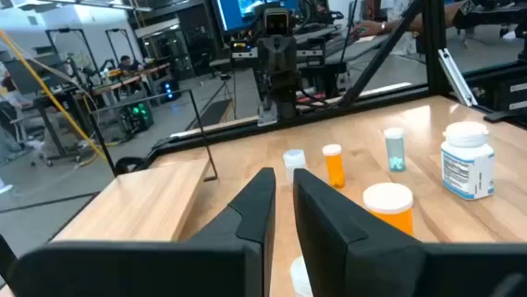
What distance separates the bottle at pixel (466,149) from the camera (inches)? 13.3
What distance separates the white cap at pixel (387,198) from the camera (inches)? 11.1
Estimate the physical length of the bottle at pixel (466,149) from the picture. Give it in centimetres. 9.1
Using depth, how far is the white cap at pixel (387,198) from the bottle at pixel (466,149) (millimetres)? 134
